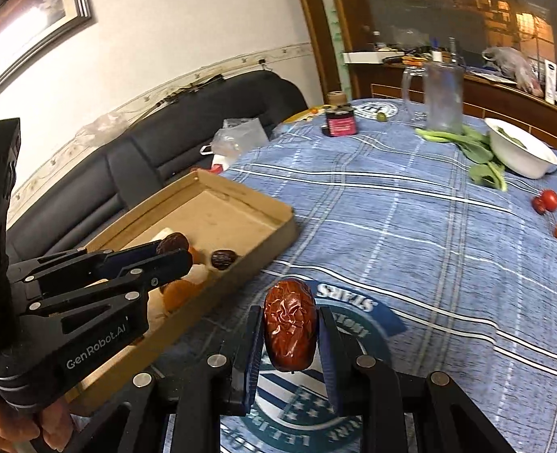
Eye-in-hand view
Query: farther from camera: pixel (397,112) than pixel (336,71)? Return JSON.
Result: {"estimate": false}
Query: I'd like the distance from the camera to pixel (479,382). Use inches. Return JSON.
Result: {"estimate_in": 4.1}
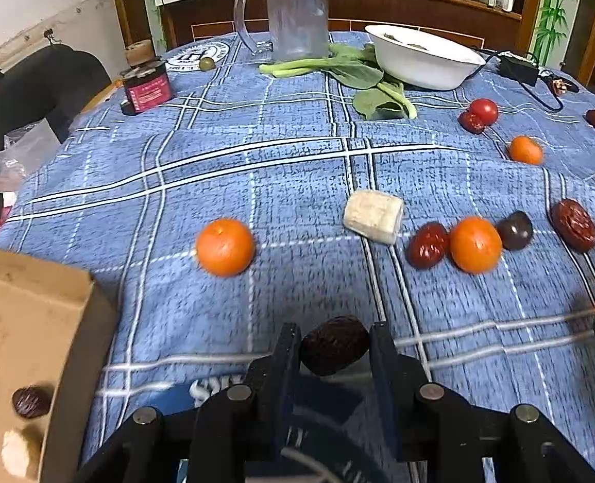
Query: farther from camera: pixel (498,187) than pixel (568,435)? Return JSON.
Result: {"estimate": true}
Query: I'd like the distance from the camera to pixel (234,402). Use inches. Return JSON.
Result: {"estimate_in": 2.9}
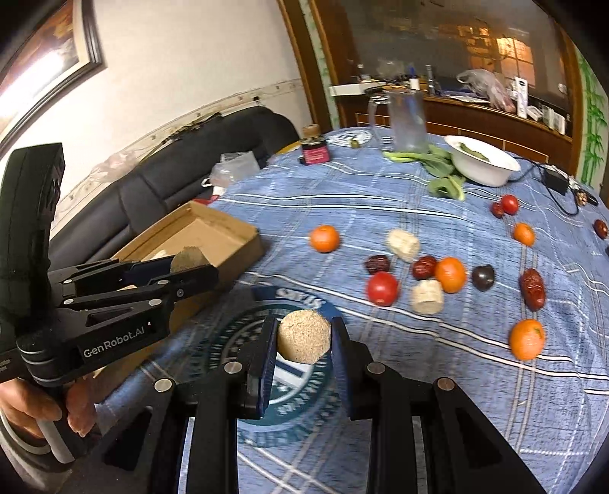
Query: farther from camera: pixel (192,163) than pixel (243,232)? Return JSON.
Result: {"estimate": true}
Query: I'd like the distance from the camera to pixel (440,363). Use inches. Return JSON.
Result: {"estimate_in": 5.8}
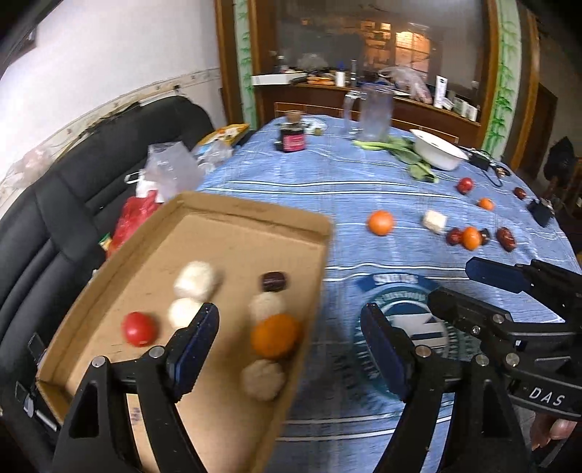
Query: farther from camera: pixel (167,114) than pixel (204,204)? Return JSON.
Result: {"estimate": true}
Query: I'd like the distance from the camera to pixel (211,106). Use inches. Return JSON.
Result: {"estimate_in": 51.8}
